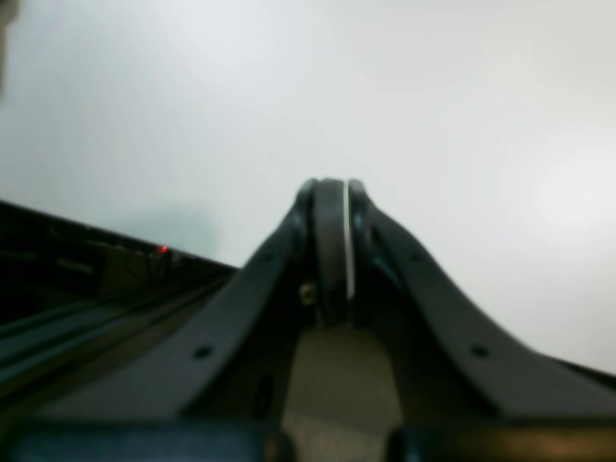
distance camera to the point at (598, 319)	17.4 centimeters.
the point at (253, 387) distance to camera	6.9 centimeters.
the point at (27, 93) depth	20.5 centimeters.
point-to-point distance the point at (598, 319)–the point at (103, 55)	30.2 centimeters.
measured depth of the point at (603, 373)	17.6 centimeters.
